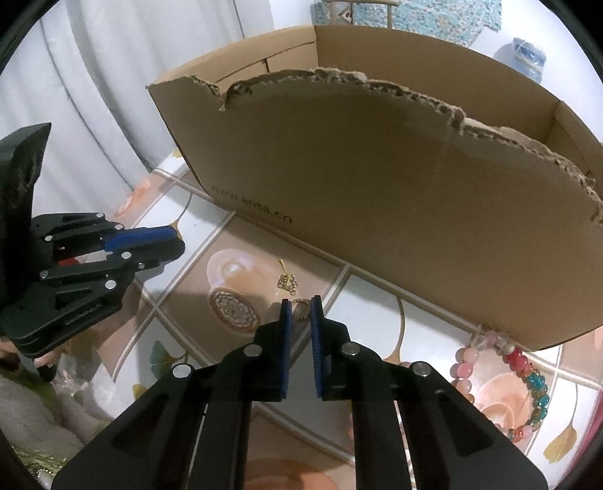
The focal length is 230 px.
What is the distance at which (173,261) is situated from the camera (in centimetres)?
16.1

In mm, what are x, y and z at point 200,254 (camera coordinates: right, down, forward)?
(-73, 4, 161)

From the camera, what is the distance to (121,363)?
120 millimetres

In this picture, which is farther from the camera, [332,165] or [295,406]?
[295,406]

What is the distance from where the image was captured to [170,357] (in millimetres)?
123

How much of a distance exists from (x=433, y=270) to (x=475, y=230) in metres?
0.037

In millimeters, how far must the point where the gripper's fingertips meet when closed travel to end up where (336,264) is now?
38

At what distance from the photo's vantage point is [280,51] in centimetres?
16.1

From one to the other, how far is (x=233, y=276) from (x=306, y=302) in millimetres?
52

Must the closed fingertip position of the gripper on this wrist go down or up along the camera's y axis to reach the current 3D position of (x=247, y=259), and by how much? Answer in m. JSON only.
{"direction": "up", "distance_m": 0.030}

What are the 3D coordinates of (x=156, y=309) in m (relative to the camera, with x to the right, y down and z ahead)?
(-0.103, 0.044, 0.141)

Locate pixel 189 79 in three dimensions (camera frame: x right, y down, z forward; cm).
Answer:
(-4.7, -7.3, 7.2)

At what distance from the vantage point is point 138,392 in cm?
10.9

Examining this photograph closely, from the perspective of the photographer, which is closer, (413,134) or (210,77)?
(413,134)

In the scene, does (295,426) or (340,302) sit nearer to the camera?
(295,426)

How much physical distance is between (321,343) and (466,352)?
0.301 feet

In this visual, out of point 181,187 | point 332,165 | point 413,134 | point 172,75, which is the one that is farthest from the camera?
point 181,187

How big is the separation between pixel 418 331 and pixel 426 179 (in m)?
0.091

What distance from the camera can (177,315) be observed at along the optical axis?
0.138 meters

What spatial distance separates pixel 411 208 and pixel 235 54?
172 millimetres

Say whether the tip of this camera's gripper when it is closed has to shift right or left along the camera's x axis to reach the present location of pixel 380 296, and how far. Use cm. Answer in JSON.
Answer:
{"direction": "right", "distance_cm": 4.6}

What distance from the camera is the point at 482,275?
0.076 m

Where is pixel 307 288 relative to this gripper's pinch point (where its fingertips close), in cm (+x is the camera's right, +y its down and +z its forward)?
(0.4, -1.3, 0.8)

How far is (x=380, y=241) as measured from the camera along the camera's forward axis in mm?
103

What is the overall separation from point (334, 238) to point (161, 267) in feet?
0.437

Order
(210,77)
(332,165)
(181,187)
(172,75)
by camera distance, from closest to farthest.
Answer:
(332,165), (172,75), (210,77), (181,187)

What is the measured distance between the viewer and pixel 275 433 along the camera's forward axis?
9.5 cm
